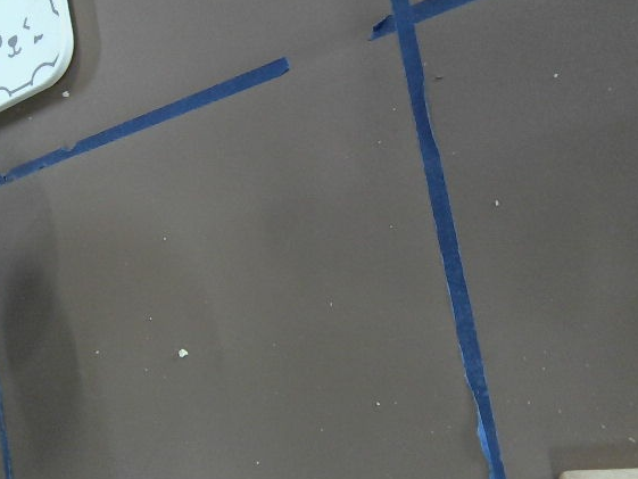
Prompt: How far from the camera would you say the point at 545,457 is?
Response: Its depth is about 26.0 cm.

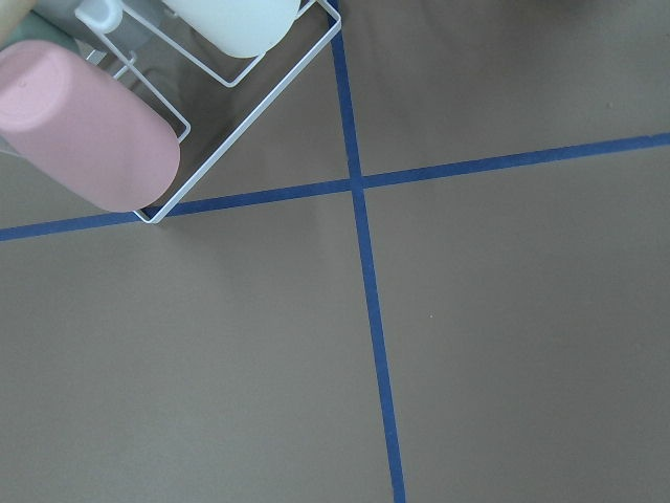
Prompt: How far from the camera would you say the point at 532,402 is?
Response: Its depth is about 39.3 cm.

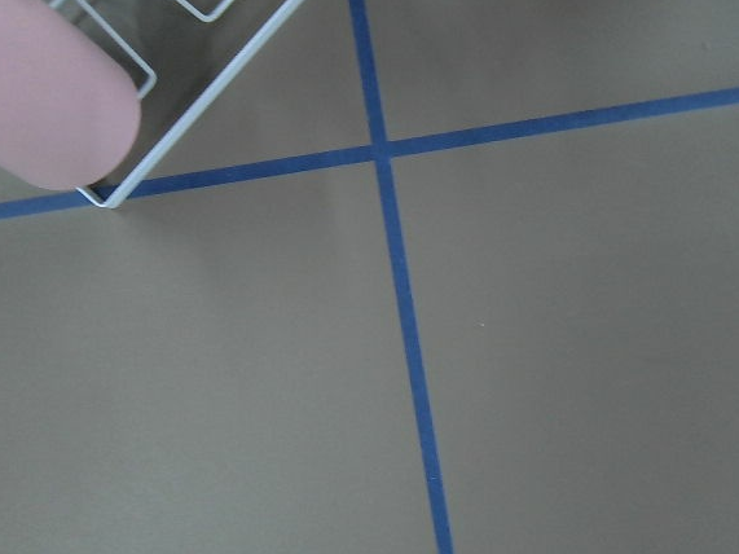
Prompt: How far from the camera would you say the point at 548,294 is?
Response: Its depth is about 37.0 cm.

